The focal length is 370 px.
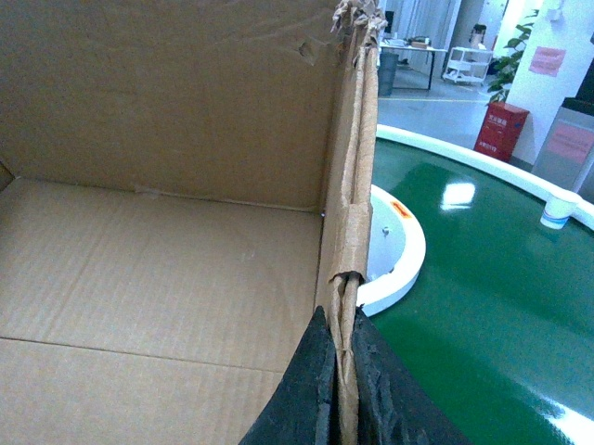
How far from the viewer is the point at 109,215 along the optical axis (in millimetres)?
322

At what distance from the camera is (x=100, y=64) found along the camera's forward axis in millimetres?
238

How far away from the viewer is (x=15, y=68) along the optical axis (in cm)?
24.9

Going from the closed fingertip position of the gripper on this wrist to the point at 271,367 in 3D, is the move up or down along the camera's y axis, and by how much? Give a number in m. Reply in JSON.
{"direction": "down", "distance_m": 0.071}

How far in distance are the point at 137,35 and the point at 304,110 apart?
110mm

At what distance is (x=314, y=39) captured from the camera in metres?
0.211

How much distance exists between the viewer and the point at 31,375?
243 millimetres

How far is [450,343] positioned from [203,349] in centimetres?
43.6

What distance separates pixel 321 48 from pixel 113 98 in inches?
5.92

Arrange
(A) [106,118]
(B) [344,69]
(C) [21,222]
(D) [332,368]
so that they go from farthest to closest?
(C) [21,222]
(A) [106,118]
(B) [344,69]
(D) [332,368]

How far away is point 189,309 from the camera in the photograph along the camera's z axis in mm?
277

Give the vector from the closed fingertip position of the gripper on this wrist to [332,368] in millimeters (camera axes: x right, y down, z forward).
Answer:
(-3, 6, -24)

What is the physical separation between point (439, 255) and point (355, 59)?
0.669m

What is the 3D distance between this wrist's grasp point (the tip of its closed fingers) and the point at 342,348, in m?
0.018

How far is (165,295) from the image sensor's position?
28.2 cm

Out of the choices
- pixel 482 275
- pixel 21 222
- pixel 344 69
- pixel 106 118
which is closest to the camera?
pixel 344 69

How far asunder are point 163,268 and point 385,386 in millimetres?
260

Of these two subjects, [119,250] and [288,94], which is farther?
[119,250]

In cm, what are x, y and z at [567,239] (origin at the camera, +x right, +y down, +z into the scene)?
(63.1, 2.3, 87.9)

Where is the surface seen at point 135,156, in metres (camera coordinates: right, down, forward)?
(-0.137, -0.061, 0.303)

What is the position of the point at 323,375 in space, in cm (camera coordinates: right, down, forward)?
(0.4, 2.8, 7.2)

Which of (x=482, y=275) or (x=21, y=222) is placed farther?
(x=482, y=275)

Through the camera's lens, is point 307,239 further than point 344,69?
Yes

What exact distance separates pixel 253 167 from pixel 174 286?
113mm

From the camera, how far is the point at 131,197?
335mm

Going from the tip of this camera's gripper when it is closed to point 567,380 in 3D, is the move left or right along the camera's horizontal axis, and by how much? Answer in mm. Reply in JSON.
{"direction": "right", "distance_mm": 368}

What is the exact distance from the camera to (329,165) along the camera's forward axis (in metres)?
0.269
